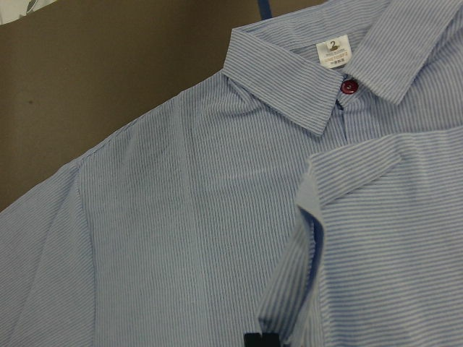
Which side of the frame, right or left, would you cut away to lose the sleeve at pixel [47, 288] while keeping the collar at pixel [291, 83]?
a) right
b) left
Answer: b) left
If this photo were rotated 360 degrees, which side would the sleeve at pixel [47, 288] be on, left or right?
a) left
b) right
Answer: a) left
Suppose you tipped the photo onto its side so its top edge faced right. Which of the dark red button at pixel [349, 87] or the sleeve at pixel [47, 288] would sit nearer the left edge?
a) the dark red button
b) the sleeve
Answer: b) the sleeve
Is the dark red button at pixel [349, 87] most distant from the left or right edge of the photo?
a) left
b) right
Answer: a) left
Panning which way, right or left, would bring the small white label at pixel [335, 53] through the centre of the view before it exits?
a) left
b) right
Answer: b) right
